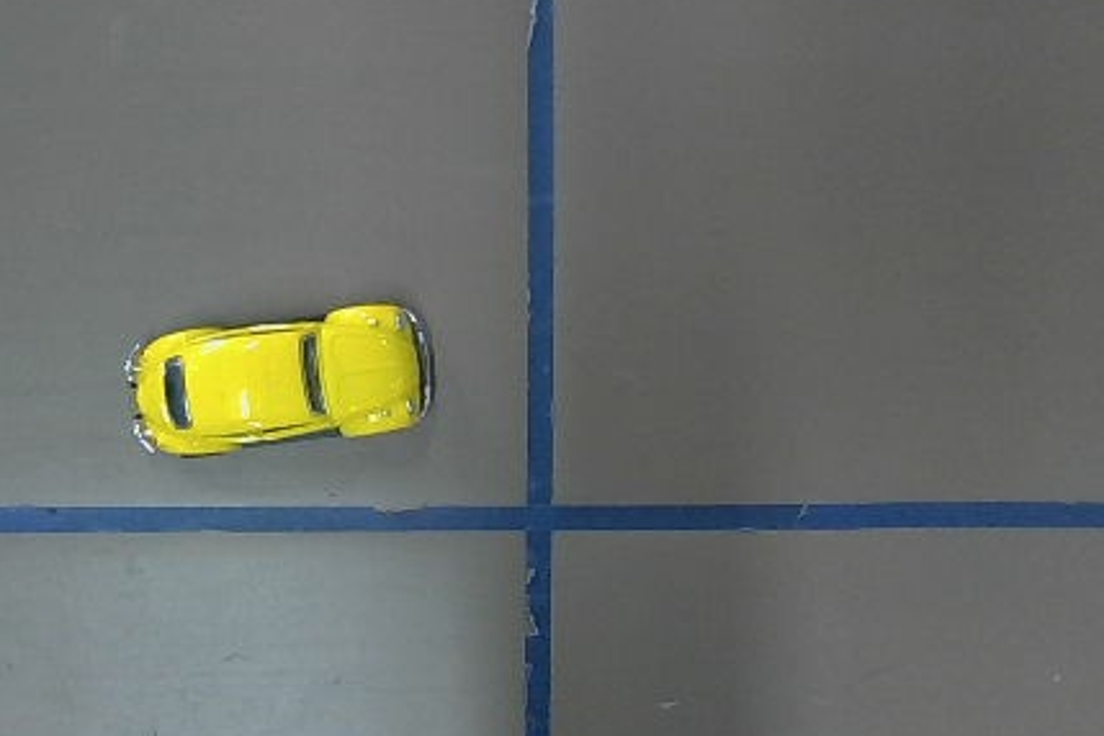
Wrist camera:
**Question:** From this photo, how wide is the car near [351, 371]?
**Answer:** about 41 millimetres

